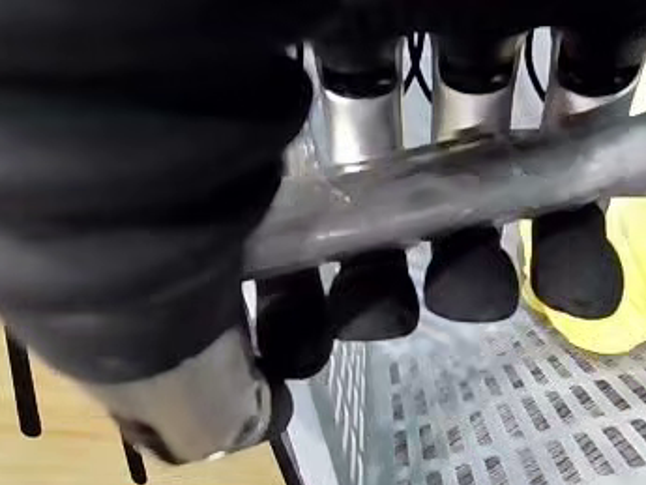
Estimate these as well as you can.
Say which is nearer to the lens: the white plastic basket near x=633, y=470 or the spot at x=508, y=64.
The spot at x=508, y=64.
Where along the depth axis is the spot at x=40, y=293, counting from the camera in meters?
0.058 metres.
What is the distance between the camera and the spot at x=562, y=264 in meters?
0.112 metres.
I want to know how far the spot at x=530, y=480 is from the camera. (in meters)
0.253 metres.
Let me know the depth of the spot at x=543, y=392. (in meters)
0.305 metres.
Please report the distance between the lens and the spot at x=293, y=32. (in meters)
0.054 metres.
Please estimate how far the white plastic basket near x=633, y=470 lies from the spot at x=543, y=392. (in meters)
0.070 metres.
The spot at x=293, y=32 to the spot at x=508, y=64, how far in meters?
0.058 metres.
